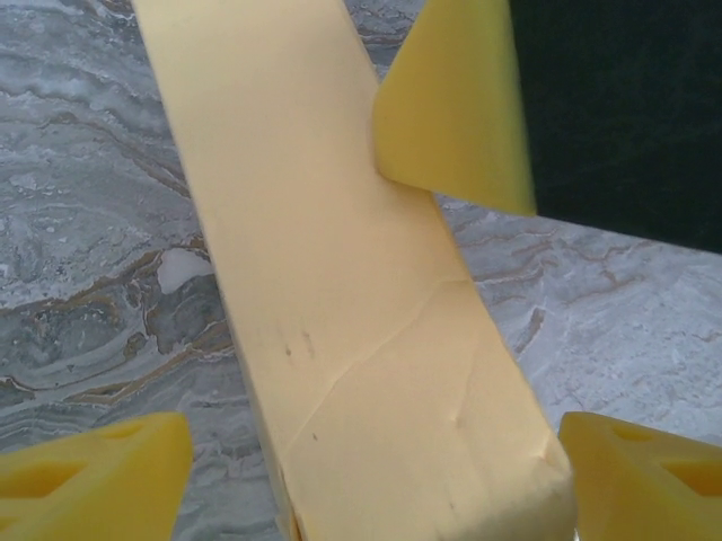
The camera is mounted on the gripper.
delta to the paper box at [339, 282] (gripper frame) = 6 mm left, 36 mm up, 1 mm forward
